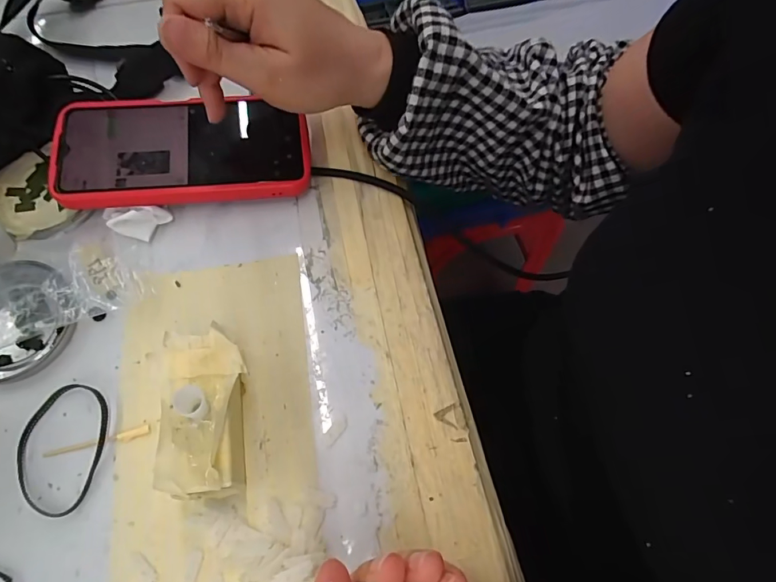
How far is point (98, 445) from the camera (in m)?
0.242
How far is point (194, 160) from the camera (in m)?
0.294
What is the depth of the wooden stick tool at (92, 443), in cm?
24.5
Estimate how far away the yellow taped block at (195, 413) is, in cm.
22.9
